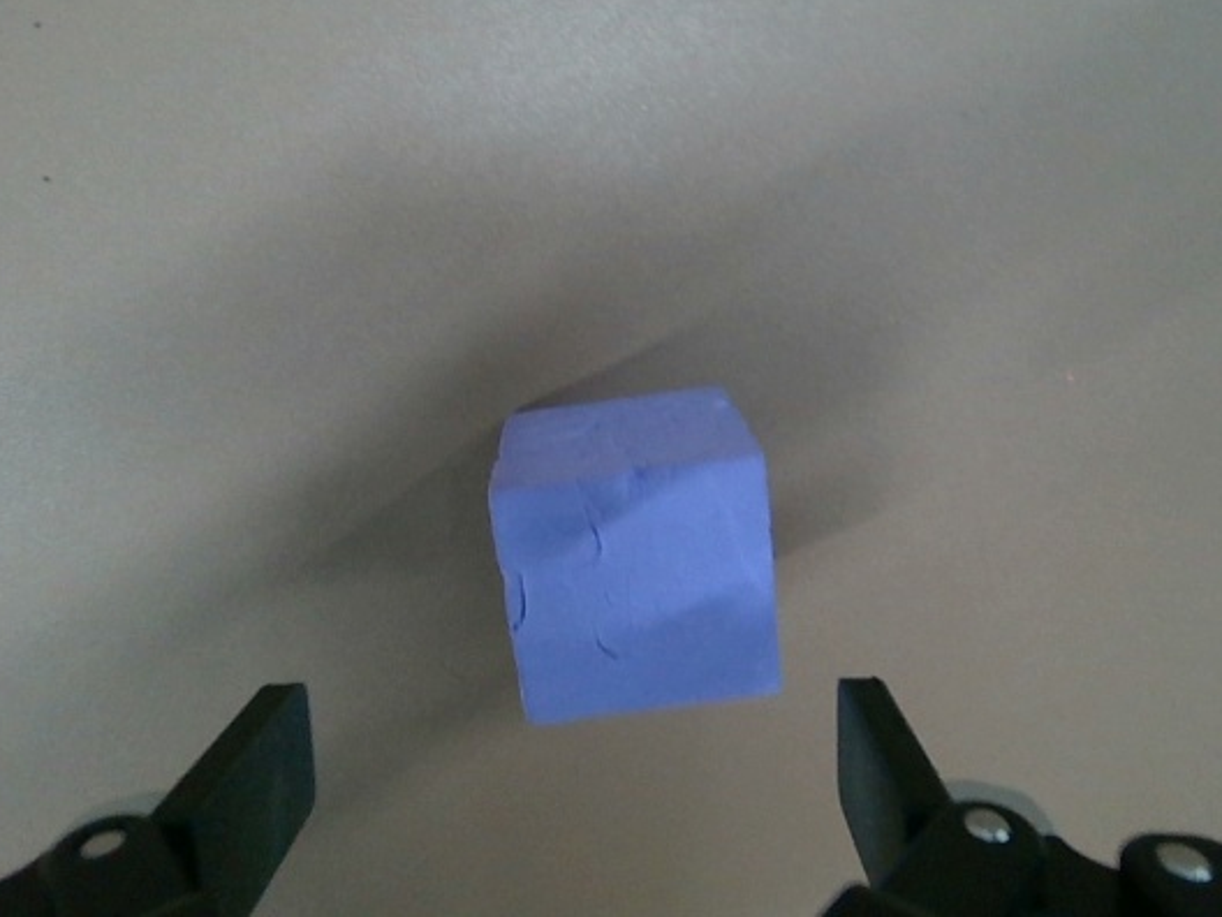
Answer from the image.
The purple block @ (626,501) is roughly 6 centimetres across.
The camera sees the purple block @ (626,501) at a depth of 19 centimetres.
